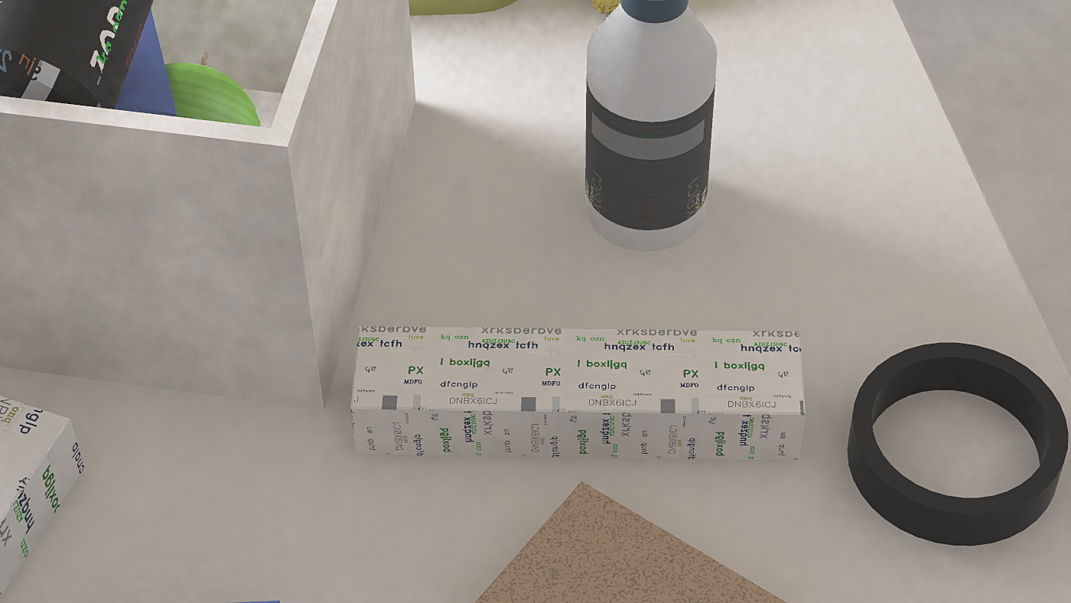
the box located at 578,392 range from camera	94.1 cm
point 854,326 range from camera	100.8 cm
point 180,378 range from camera	98.0 cm
point 351,210 range from camera	98.4 cm
point 756,66 range from camera	111.9 cm
point 246,220 range from camera	88.8 cm
